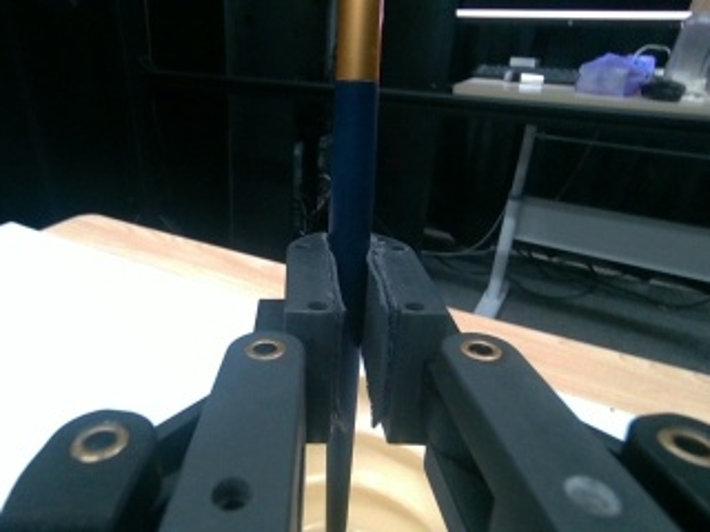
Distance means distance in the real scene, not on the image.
est. distance the spot at pixel x=571, y=307 to the spot at pixel x=577, y=169: 0.50 meters
farthest of the spot at pixel x=617, y=213 and the spot at pixel x=682, y=402: the spot at pixel x=617, y=213
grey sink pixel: not visible
camera-to-upright dark brush distance: 0.09 meters
